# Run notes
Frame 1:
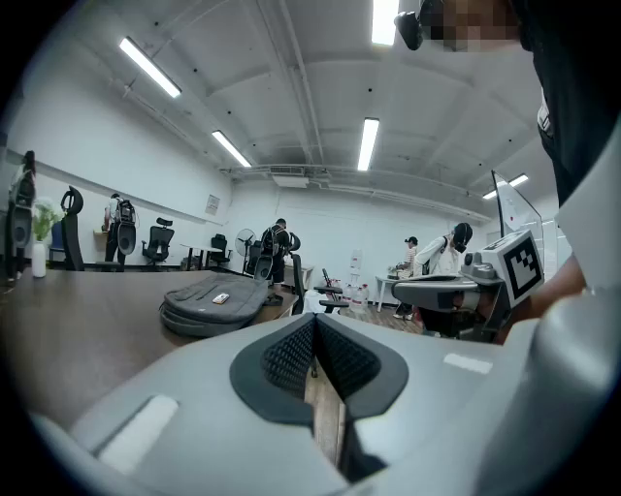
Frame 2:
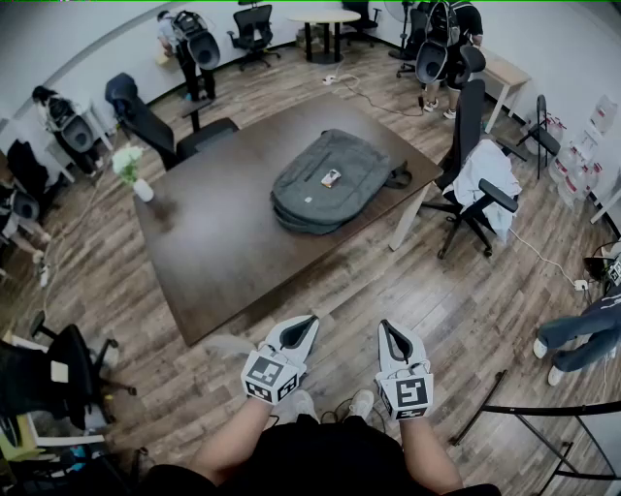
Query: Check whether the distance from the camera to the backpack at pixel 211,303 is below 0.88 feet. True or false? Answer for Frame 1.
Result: false
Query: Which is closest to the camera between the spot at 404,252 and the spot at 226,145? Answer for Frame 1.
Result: spot at 226,145
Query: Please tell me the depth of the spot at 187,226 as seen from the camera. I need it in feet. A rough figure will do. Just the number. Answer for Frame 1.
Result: 10
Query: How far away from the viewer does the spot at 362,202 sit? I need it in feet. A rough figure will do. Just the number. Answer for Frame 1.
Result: 12
